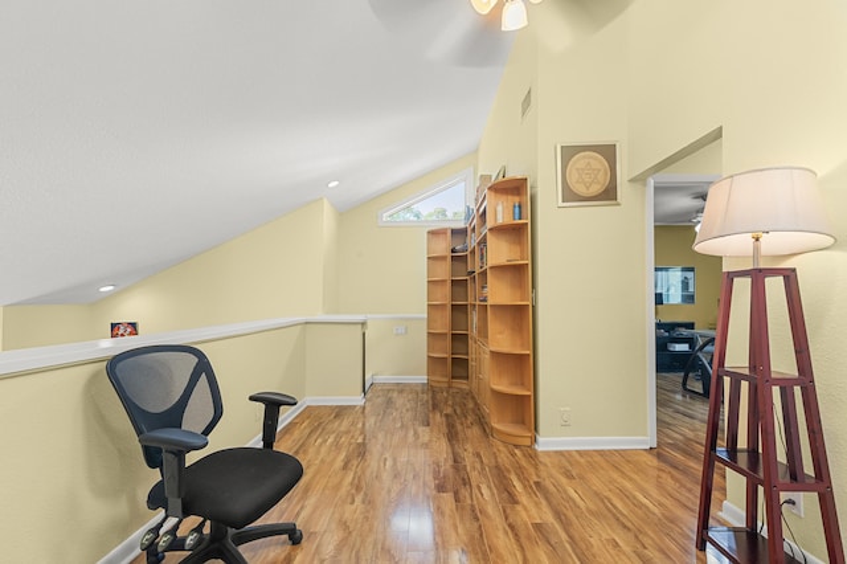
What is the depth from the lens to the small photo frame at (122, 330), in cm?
496.1
